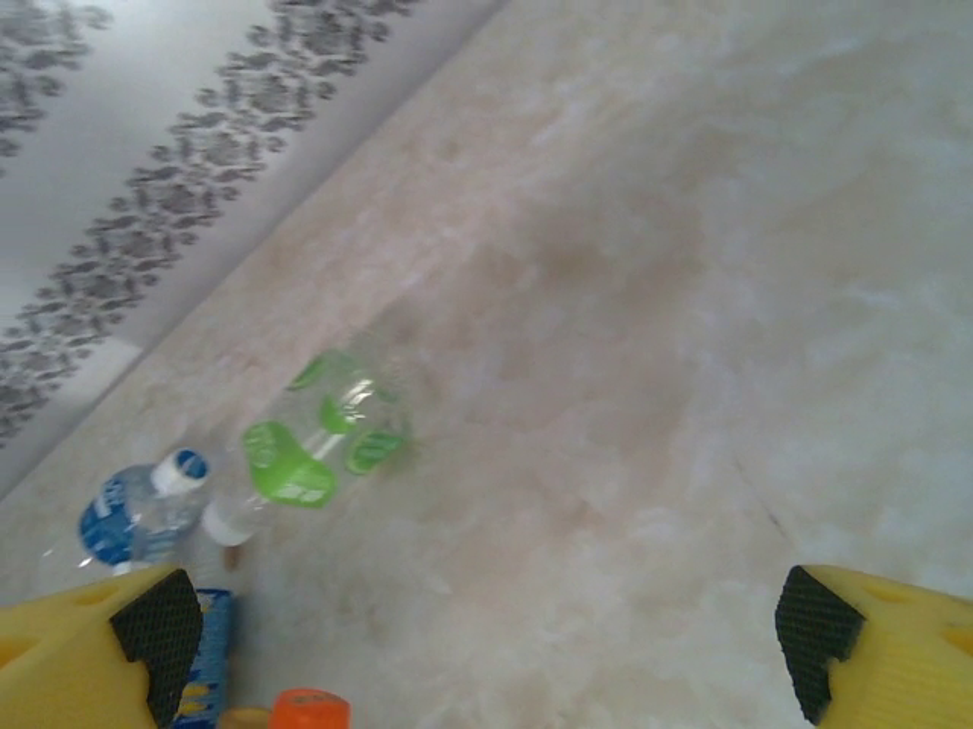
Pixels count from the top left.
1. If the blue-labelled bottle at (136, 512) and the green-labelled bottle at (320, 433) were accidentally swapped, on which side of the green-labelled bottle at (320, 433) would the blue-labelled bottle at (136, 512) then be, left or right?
right
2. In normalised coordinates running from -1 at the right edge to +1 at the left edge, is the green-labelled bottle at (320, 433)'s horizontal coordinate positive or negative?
positive
